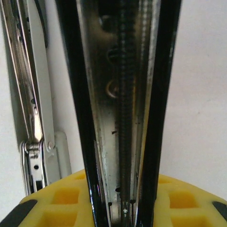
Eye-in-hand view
Input: What distance separates the magazine at (27, 95) from the point at (41, 202)? No need to be exact.
Output: Around 9 centimeters
Input: Tell me how far into the scene the point at (41, 202) sits, measured from the camera. No need to be exact.
Output: Around 6 centimeters
Input: What distance is the magazine at (27, 95) from the camera at? No need to be exact.
Output: Around 14 centimeters
Input: Of the point at (196, 113) and the point at (8, 110), which one is farther from the camera?
Output: The point at (8, 110)
